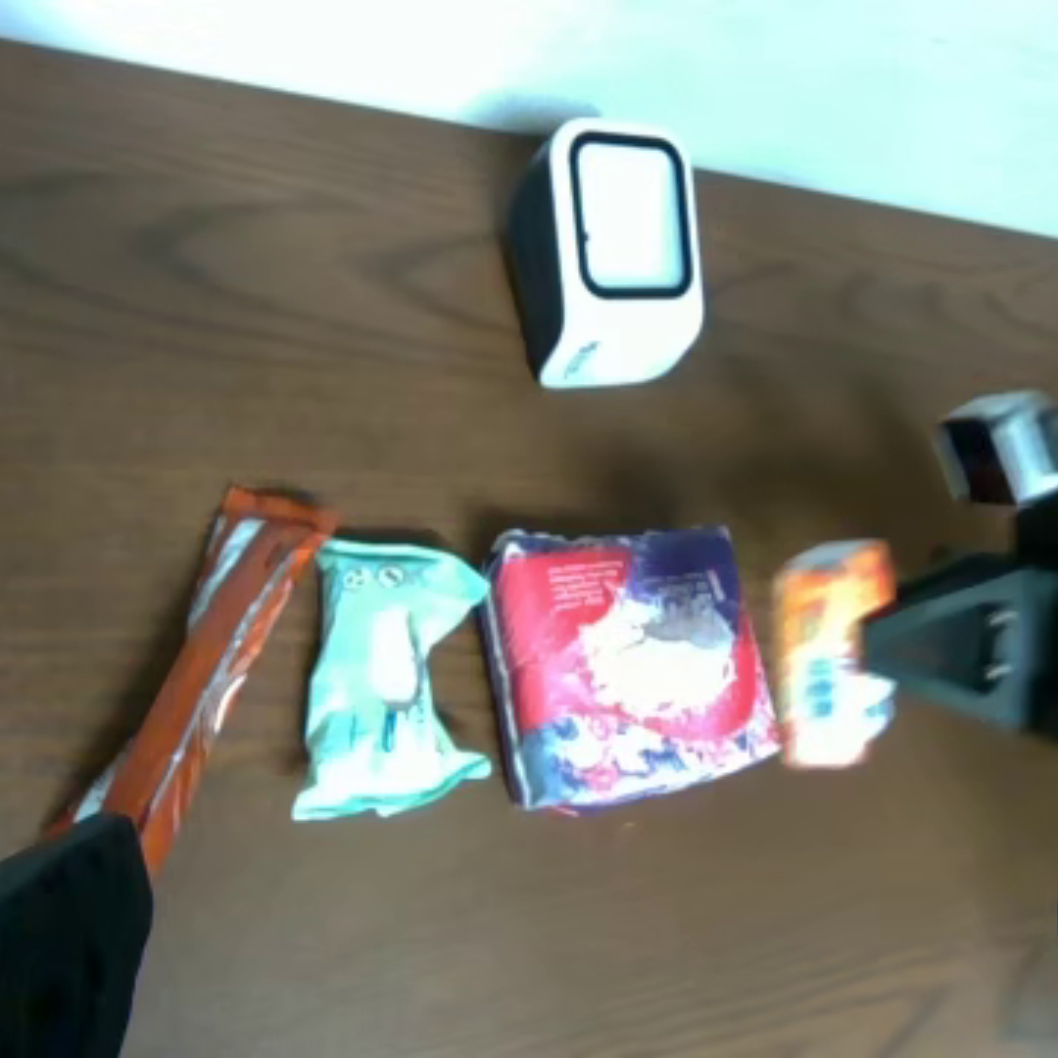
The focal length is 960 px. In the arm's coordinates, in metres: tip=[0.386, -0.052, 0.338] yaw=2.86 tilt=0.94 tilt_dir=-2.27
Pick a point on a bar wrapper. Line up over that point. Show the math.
Bar wrapper: at (618, 630)
Going straight down, the gripper lands at: (177, 893)
Gap right in the picture ≈ 0.163 m
Gap up in the picture ≈ 0.115 m
Picture right, in the arm's axes = (cos(yaw), sin(yaw)) = (cos(2.86), sin(2.86)) = (-0.961, 0.278)
Picture up, in the arm's axes = (-sin(yaw), cos(yaw)) = (-0.278, -0.961)
Move = gap right * picture right + gap up * picture up = 0.163 * (-0.961, 0.278) + 0.115 * (-0.278, -0.961) = (-0.189, -0.065) m
New position = tip + move = (0.386, -0.052) + (-0.189, -0.065) = (0.197, -0.117) m
Length of the move = sqrt((-0.189)^2 + (-0.065)^2) = 0.200 m
Lined up to begin with (within 0.02 m)? 0.200 >= 0.02, so no
